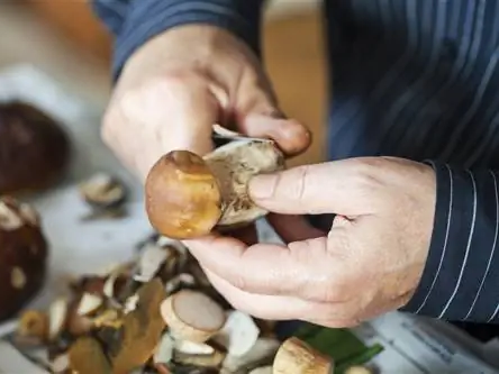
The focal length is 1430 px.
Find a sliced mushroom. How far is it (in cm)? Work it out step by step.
Location: (192, 316)
Opposite edges: (161, 307), (223, 325)
Size in pixels = sqrt((223 - 161)**2 + (325 - 307)**2) = 65 px
Actual size ~ 3.7 cm
Depth = focal length * actual size / size in pixels = 1430 * 3.7 / 65 = 81.4 cm
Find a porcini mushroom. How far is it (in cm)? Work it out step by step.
Location: (208, 188)
Opposite edges: (147, 215), (281, 154)
Size in pixels = sqrt((281 - 147)**2 + (215 - 154)**2) = 147 px
Actual size ~ 8.0 cm
Depth = focal length * actual size / size in pixels = 1430 * 8.0 / 147 = 77.8 cm
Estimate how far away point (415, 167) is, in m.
0.766
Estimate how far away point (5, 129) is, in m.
1.113
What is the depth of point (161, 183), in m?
0.772
